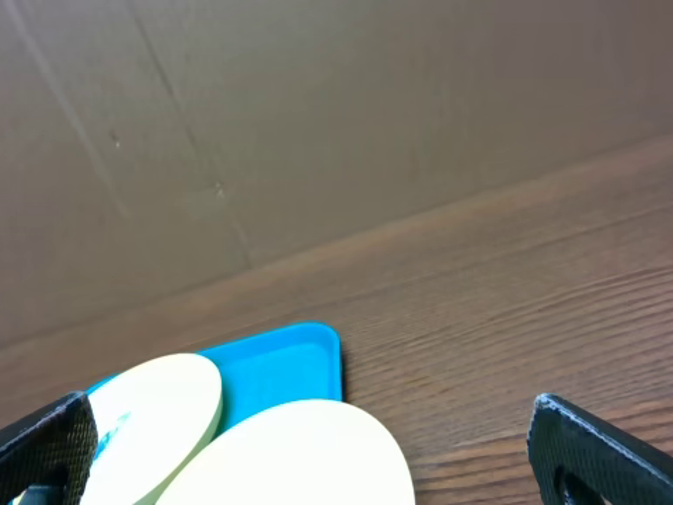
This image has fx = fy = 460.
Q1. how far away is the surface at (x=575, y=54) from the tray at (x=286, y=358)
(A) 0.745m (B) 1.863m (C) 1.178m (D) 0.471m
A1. (D) 0.471m

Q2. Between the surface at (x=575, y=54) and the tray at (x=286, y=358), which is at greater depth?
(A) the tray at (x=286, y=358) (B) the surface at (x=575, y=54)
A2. (B) the surface at (x=575, y=54)

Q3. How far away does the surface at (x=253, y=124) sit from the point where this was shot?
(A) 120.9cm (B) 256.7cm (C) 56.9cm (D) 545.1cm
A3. (C) 56.9cm

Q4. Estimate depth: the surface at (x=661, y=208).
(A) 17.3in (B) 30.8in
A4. (A) 17.3in

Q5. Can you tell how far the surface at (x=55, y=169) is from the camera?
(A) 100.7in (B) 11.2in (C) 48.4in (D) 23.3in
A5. (D) 23.3in

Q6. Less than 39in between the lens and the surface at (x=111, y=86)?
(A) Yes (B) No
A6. (A) Yes

